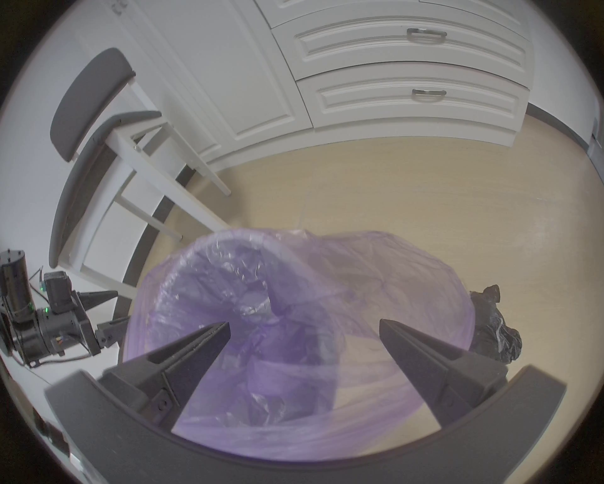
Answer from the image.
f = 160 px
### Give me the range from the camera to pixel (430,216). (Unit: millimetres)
320 mm

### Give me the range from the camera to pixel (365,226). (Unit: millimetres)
375 mm

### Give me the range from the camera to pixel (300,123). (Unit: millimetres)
522 mm

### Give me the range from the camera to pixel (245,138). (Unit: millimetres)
617 mm

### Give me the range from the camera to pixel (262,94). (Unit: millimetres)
429 mm

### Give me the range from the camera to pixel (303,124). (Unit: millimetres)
525 mm

